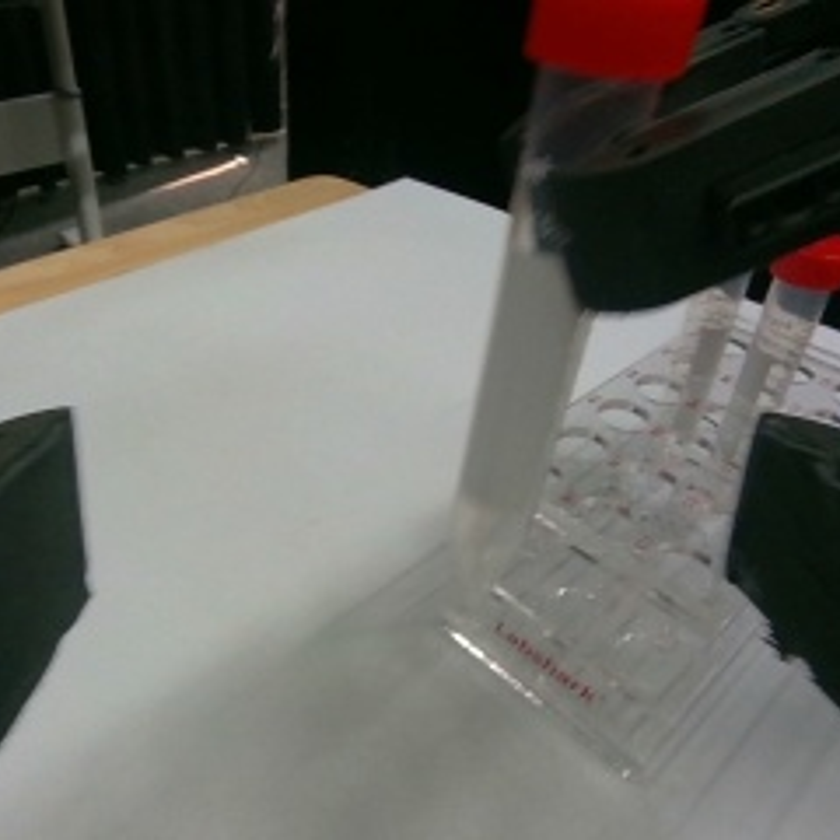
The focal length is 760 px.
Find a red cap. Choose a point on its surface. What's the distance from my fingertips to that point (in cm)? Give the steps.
Where the fingertips would meet: pixel (401, 471), depth: about 11.4 cm
Red cap: pixel (610, 40), depth: about 9.9 cm
Ahead = object depth - fingertip depth = 9.9 - 11.4 = -1.5 cm
Right of the fingertips: about 2.6 cm
Down from the fingertips: about -5.7 cm
Straight-line distance = sqrt(ahead^2 + right^2 + down^2) = sqrt((-1.5)^2 + 2.6^2 + (-5.7)^2) = 6.4 cm
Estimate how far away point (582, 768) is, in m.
0.23
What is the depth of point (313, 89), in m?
1.45
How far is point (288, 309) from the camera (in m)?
0.45
